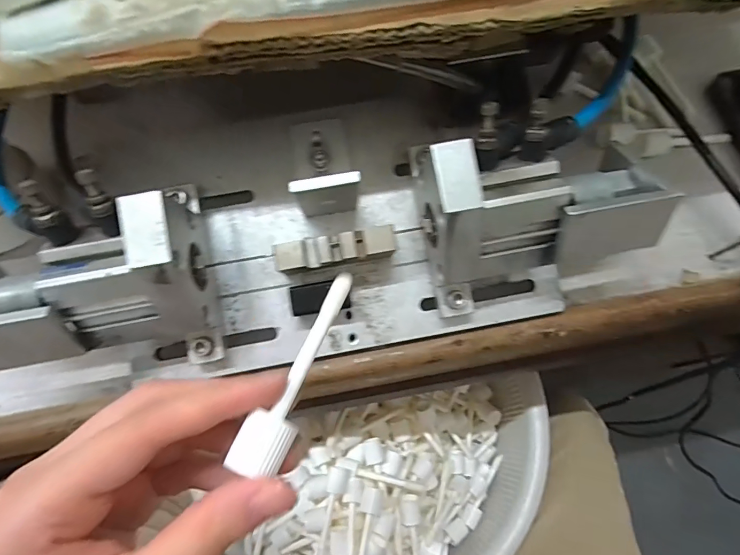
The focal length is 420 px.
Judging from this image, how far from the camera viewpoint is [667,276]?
0.995 feet

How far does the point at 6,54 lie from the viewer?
0.178 m

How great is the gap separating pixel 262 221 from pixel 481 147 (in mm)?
142

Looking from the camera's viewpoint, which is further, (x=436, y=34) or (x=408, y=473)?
(x=408, y=473)

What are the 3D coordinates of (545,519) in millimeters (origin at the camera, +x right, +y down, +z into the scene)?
(158, 220, 387)

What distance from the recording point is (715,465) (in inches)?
36.25

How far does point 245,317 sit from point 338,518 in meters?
0.225

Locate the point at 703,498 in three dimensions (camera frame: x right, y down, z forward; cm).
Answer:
(68.0, 45.0, 87.5)

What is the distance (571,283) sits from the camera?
30.6 centimetres

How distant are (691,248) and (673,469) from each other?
2.748ft

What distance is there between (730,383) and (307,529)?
105.3cm

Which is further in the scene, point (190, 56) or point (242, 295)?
point (242, 295)

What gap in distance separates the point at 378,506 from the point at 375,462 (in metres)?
0.036

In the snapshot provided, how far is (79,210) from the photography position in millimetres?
214

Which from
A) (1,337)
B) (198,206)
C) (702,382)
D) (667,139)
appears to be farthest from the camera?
(702,382)

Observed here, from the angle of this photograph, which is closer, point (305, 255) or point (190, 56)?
point (190, 56)

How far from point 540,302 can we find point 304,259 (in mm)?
156

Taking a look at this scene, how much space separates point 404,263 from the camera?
27.7 cm

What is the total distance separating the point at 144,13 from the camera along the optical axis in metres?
0.178

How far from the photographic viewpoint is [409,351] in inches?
10.94

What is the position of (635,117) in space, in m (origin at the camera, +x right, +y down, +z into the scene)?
(0.223, -0.135, 0.361)

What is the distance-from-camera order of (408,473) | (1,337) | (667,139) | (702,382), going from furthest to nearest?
(702,382)
(408,473)
(667,139)
(1,337)

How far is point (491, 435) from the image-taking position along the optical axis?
1.566ft
